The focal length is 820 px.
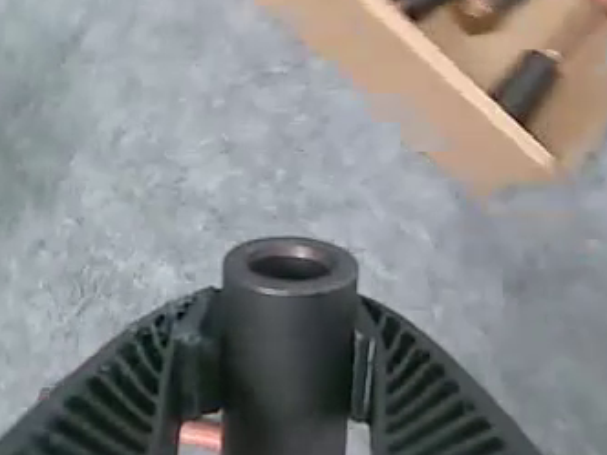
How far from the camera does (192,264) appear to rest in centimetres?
31.0

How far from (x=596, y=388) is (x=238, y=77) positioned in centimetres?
19.2

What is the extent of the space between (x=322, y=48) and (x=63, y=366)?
151 mm

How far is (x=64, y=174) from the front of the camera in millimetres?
302

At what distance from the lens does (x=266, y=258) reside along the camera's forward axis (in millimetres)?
136

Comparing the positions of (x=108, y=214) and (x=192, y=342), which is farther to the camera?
(x=108, y=214)

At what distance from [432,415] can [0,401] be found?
22.8 cm

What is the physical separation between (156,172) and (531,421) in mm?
178

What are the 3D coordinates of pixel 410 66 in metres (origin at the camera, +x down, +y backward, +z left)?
(-0.055, -0.276, -0.036)

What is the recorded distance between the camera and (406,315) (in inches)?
12.83

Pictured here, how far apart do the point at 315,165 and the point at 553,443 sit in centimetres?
14.7

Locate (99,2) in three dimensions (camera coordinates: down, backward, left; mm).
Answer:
(-84, -308, 76)

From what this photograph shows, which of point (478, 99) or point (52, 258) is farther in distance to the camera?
point (52, 258)

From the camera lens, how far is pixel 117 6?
0.309 metres

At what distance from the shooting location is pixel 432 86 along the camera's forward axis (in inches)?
10.87

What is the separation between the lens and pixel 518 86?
12.73 inches

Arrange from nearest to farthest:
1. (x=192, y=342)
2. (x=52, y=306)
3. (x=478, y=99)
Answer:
(x=192, y=342) → (x=478, y=99) → (x=52, y=306)

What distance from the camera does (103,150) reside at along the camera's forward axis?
30.5cm

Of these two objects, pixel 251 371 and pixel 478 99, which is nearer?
pixel 251 371

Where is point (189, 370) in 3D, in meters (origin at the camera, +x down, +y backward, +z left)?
(0.021, -0.123, 0.017)

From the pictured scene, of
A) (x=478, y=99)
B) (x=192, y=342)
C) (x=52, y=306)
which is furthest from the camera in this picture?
(x=52, y=306)

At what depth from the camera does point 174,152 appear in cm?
31.1

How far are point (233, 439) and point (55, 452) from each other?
40 mm
